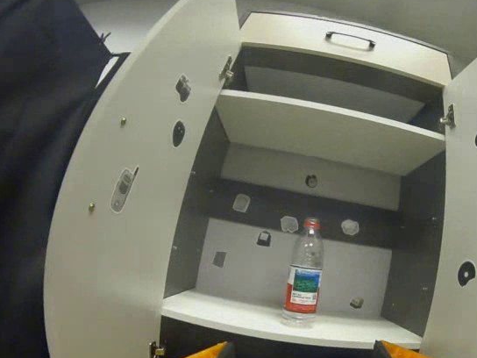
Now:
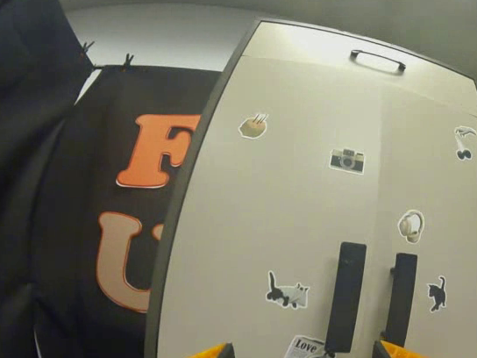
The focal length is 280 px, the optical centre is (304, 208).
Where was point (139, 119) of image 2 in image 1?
hidden
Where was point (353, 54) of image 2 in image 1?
[328, 36]
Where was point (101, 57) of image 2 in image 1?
[118, 45]
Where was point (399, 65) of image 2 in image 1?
[369, 43]
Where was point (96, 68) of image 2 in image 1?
[113, 56]
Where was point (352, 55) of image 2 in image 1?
[326, 36]
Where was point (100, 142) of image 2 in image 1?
hidden
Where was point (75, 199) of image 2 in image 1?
hidden
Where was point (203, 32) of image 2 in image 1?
hidden
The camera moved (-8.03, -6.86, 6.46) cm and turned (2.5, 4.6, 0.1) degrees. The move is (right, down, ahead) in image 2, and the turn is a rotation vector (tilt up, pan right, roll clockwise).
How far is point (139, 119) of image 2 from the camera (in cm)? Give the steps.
Match in image 1: hidden, so can't triangulate
Depth by eye ~ 80.1 cm
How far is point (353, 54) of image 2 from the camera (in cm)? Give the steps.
Match in image 1: (328, 36)
Lens distortion: too large to triangulate
Depth by eye ~ 45.2 cm
